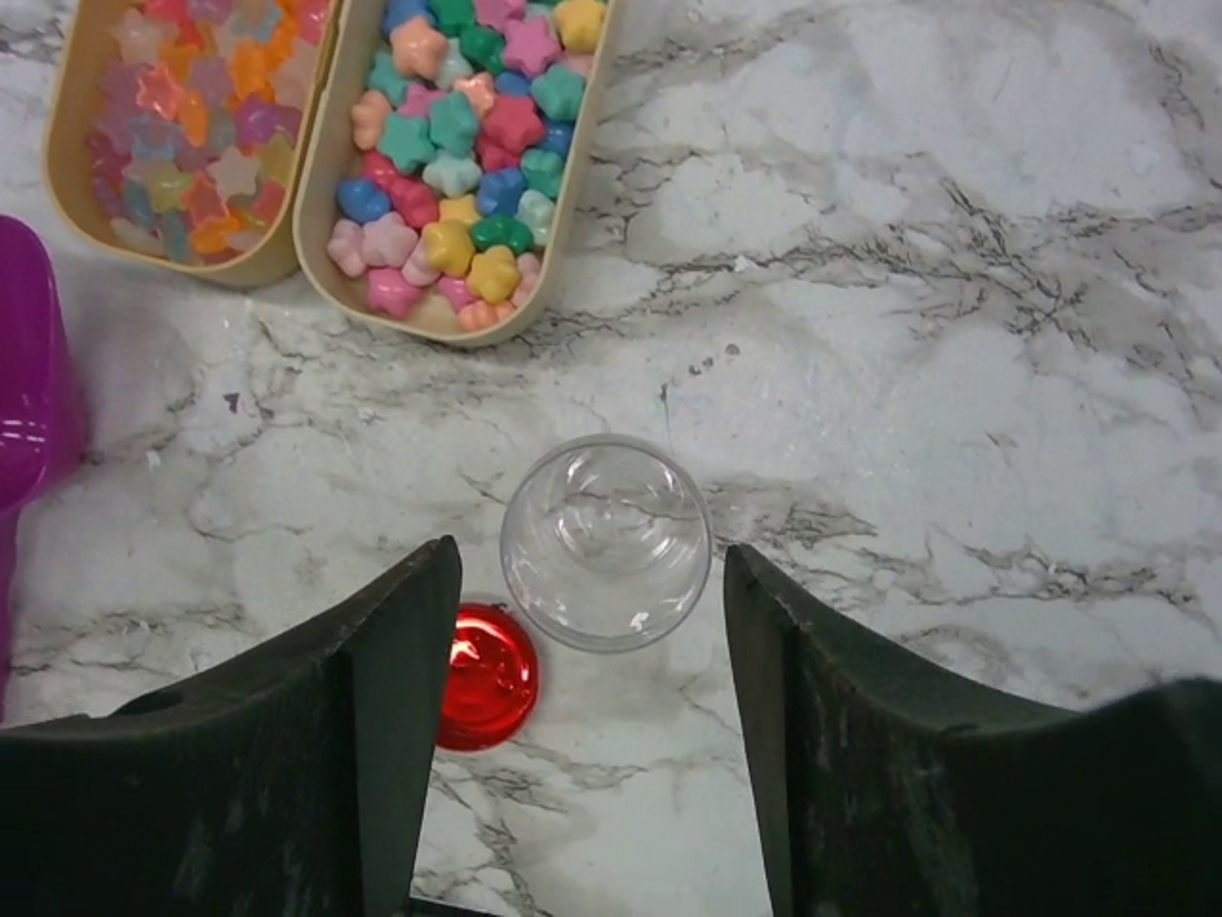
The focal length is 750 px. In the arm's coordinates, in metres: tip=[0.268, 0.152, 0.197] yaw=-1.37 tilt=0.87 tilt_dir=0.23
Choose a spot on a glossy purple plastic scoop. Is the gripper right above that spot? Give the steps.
Glossy purple plastic scoop: at (41, 396)
Spot straight below the gripper: (621, 508)
Gap right in the picture ≈ -0.248 m
Gap up in the picture ≈ 0.052 m
Picture right, in the arm's axes = (cos(yaw), sin(yaw)) = (cos(-1.37), sin(-1.37)) = (0.199, -0.980)
Picture up, in the arm's axes = (-sin(yaw), cos(yaw)) = (0.980, 0.199)
Move = gap right × picture right + gap up × picture up = -0.248 × (0.199, -0.980) + 0.052 × (0.980, 0.199) = (0.002, 0.253) m
New position = tip + move = (0.268, 0.152) + (0.002, 0.253) = (0.270, 0.405) m
Length of the move = √(0.002² + 0.253²) = 0.253 m
Lined up (within 0.02 m)? 0.253 ≥ 0.02, so no
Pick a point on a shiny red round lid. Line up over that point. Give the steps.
Shiny red round lid: at (489, 698)
Spot straight below the gripper: (621, 508)
Gap right in the picture ≈ -0.060 m
Gap up in the picture ≈ -0.084 m
Picture right, in the arm's axes = (cos(yaw), sin(yaw)) = (cos(-1.37), sin(-1.37)) = (0.199, -0.980)
Picture up, in the arm's axes = (-sin(yaw), cos(yaw)) = (0.980, 0.199)
Move = gap right × picture right + gap up × picture up = -0.060 × (0.199, -0.980) + (-0.084) × (0.980, 0.199) = (-0.094, 0.042) m
New position = tip + move = (0.268, 0.152) + (-0.094, 0.042) = (0.174, 0.194) m
Length of the move = √((-0.094)² + 0.042²) = 0.103 m
Already lined up (within 0.02 m)? 0.103 ≥ 0.02, so no
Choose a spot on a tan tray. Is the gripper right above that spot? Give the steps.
Tan tray: at (329, 157)
Spot straight below the gripper: (621, 508)
Gap right in the picture ≈ -0.114 m
Gap up in the picture ≈ 0.144 m
Picture right, in the arm's axes = (cos(yaw), sin(yaw)) = (cos(-1.37), sin(-1.37)) = (0.199, -0.980)
Picture up, in the arm's axes = (-sin(yaw), cos(yaw)) = (0.980, 0.199)
Move = gap right × picture right + gap up × picture up = -0.114 × (0.199, -0.980) + 0.144 × (0.980, 0.199) = (0.118, 0.140) m
New position = tip + move = (0.268, 0.152) + (0.118, 0.140) = (0.386, 0.292) m
Length of the move = √(0.118² + 0.140²) = 0.183 m
Lined up (within 0.02 m)? 0.183 ≥ 0.02, so no
